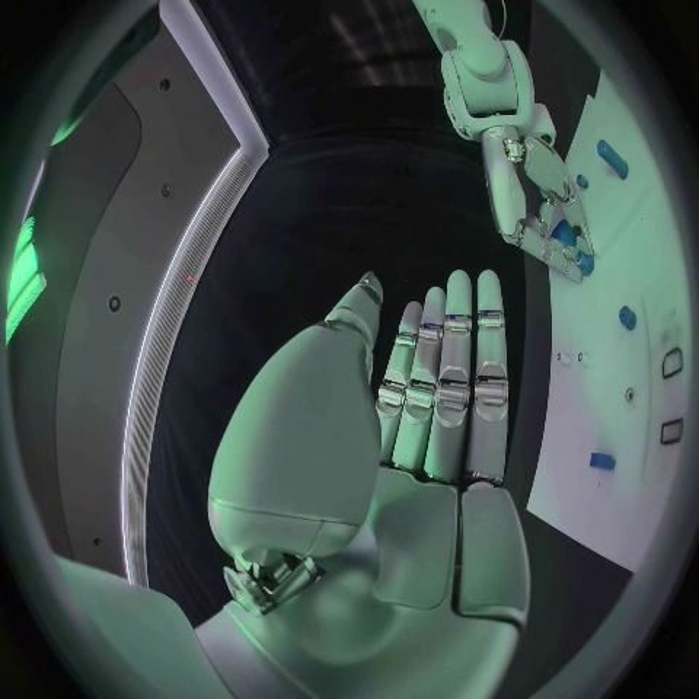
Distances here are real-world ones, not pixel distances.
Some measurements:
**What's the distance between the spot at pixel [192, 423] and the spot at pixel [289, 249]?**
The distance is about 812 millimetres.

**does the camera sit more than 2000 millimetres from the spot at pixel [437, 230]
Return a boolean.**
false

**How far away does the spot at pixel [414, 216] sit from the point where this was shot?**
Somewhere near 712 millimetres.

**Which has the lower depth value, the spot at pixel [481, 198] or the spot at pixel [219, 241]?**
the spot at pixel [481, 198]

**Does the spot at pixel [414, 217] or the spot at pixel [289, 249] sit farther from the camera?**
The spot at pixel [289, 249] sits farther back.

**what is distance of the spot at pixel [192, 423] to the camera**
Maybe 753 millimetres.

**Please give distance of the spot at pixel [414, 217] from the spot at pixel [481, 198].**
Roughly 331 millimetres.

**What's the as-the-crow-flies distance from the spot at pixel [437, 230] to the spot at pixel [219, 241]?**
About 1238 millimetres, straight-line.

